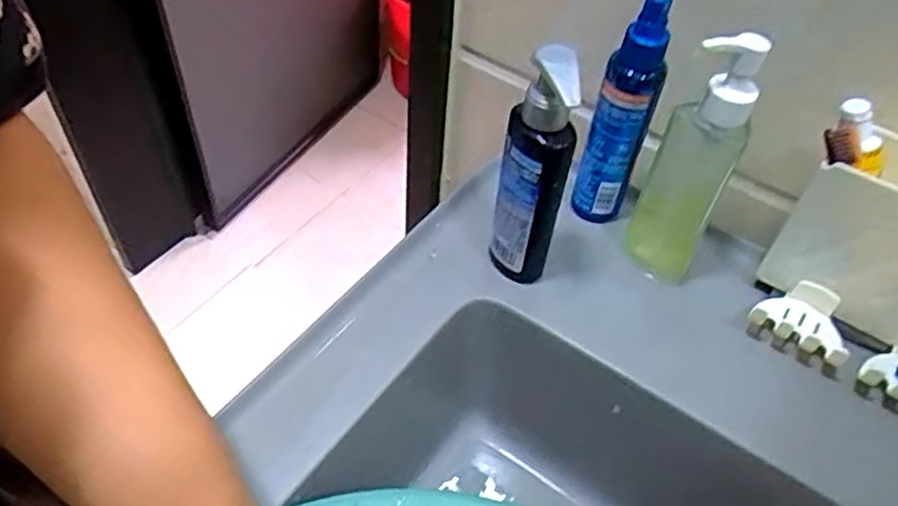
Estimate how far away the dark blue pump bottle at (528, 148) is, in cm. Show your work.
Endpoints: (558, 43), (514, 280)
True size ~ 14.5 cm
Apparent size = sqrt((558 - 514)**2 + (280 - 43)**2) = 241 px
Focal length ~ 690 px
Distance = focal length * true size / apparent size = 690 * 14.5 / 241 = 41.5 cm
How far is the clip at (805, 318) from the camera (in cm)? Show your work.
Endpoints: (750, 309), (850, 354)
True size ~ 6.9 cm
Apparent size = sqrt((850 - 750)**2 + (354 - 309)**2) = 110 px
Distance = focal length * true size / apparent size = 690 * 6.9 / 110 = 43.3 cm
